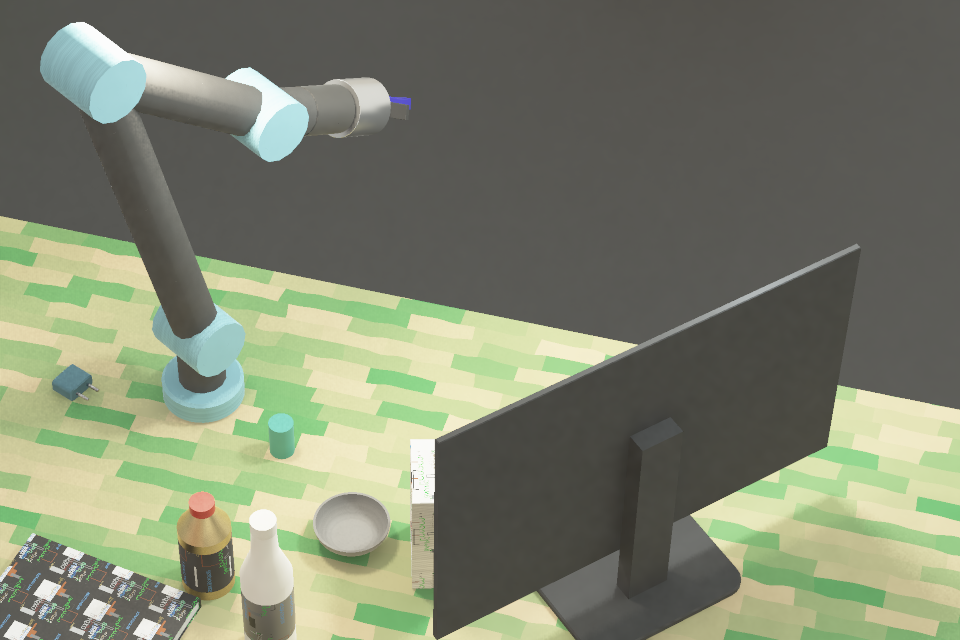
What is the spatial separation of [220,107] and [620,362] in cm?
54.6

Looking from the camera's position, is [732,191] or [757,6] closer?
[732,191]

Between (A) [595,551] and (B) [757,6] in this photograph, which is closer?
(A) [595,551]

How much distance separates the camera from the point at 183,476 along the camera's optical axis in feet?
10.87

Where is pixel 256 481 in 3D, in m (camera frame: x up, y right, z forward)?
(-0.198, -0.274, 3.311)

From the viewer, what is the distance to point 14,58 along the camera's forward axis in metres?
4.80

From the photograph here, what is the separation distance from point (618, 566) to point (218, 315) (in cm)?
57.8

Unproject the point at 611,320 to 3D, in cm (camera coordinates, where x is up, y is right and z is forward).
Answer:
(-0.1, 21.4, 438.6)

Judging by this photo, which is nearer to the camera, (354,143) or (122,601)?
(122,601)

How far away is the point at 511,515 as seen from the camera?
297.6 cm

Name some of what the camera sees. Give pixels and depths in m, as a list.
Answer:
- bottle [205, 548]: 3.113 m

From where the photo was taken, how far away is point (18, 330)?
11.404 feet

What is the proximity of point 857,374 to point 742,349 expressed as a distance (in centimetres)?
133.5

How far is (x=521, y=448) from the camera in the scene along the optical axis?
9.515 ft

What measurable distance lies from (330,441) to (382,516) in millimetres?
151

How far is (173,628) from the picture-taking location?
10.282ft

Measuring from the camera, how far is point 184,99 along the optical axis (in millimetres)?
2991

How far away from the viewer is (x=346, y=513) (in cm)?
326.9
